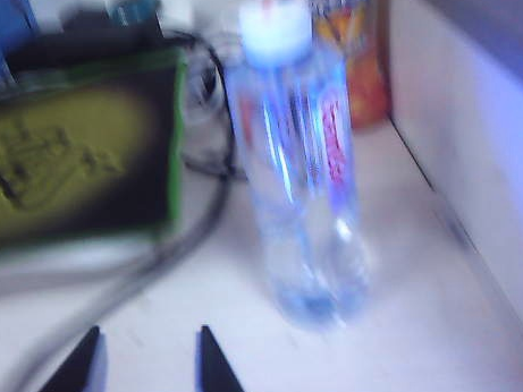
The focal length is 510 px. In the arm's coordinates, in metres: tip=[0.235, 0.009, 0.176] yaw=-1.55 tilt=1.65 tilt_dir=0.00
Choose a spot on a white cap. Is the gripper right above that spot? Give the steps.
White cap: at (276, 25)
Where the gripper would land: below the picture
Offset right in the picture ≈ 0.043 m
Offset up in the picture ≈ 0.147 m
Picture right, in the arm's axes = (cos(yaw), sin(yaw)) = (cos(-1.55), sin(-1.55)) = (0.021, -1.000)
Picture up, in the arm's axes = (-sin(yaw), cos(yaw)) = (1.000, 0.021)
Move = offset right * picture right + offset up * picture up = 0.043 * (0.021, -1.000) + 0.147 * (1.000, 0.021) = (0.148, -0.040) m
Goal = tip + move = (0.235, 0.009) + (0.148, -0.040) = (0.383, -0.031) m
Length of the move = sqrt(0.148^2 + (-0.040)^2) = 0.153 m
Lined up (within 0.02 m)? 0.153 >= 0.02, so no
